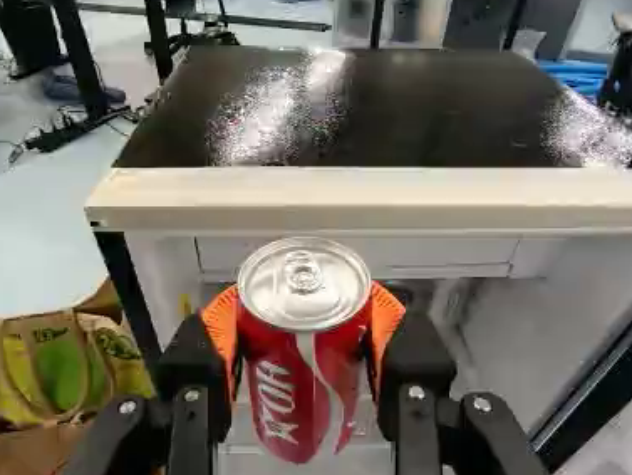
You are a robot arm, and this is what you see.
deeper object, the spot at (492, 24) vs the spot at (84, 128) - the spot at (492, 24)
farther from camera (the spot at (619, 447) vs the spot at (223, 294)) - the spot at (619, 447)
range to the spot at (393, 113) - 39 centimetres
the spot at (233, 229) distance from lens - 27 centimetres
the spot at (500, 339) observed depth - 54 centimetres
